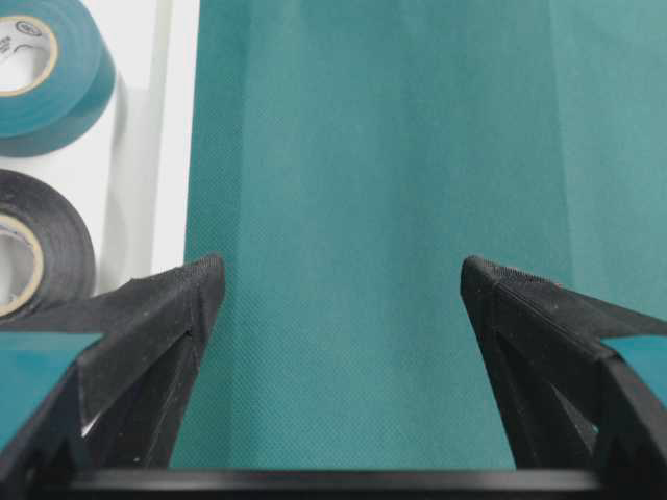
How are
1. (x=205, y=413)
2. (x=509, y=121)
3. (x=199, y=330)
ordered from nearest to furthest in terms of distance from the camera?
1. (x=199, y=330)
2. (x=205, y=413)
3. (x=509, y=121)

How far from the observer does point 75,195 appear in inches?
10.39

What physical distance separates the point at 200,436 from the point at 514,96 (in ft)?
0.609

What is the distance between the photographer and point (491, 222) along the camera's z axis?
26.2 centimetres

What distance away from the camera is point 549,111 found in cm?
27.7

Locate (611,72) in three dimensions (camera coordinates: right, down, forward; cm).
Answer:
(12.3, -7.4, 28.3)

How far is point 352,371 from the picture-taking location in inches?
9.62

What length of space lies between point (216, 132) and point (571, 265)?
151 millimetres

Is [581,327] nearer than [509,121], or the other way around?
[581,327]

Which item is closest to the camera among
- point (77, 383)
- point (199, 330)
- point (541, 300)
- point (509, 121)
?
point (77, 383)

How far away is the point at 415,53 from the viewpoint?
0.936 ft

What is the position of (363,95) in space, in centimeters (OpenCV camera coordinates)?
(1.7, -6.3, 27.9)

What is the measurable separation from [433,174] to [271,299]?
0.271 feet

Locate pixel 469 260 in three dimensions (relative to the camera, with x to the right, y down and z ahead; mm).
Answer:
(35, 4, 159)

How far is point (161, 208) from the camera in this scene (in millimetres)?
220

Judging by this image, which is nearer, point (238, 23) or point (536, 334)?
point (536, 334)

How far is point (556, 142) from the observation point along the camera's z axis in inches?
10.75

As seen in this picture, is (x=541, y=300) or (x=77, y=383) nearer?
(x=77, y=383)

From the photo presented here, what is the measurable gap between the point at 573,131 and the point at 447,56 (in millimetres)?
62

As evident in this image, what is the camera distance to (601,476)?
8.7cm

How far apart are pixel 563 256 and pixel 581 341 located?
16.8 centimetres

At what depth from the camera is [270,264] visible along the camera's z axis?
10.10 inches

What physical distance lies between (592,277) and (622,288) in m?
0.012
